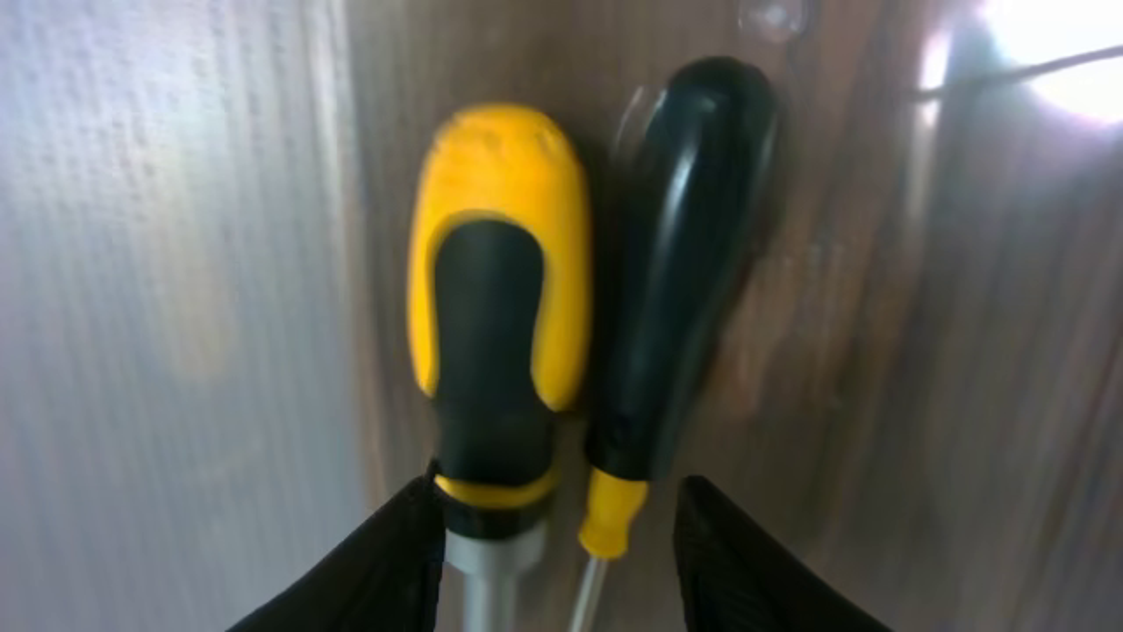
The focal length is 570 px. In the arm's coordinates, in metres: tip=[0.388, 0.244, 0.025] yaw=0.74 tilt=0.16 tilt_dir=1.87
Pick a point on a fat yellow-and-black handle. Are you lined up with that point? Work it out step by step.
Fat yellow-and-black handle: pixel (500, 274)
Where the gripper would land: (552, 492)
Error right in the image ≈ -0.008 m
Error up in the image ≈ 0.041 m
Image right, in the arm's axes = (cos(yaw), sin(yaw)) = (cos(0.74), sin(0.74)) = (0.738, 0.674)
Image up, in the arm's axes = (-sin(yaw), cos(yaw)) = (-0.674, 0.738)
Move = error right × image right + error up × image up = -0.008 × (0.738, 0.674) + 0.041 × (-0.674, 0.738) = (-0.034, 0.025) m
Goal = tip + move = (0.388, 0.244) + (-0.034, 0.025) = (0.354, 0.269) m
Length of the move = √((-0.034)² + 0.025²) = 0.042 m
Lined up (within 0.02 m)? 0.042 ≥ 0.02, so no
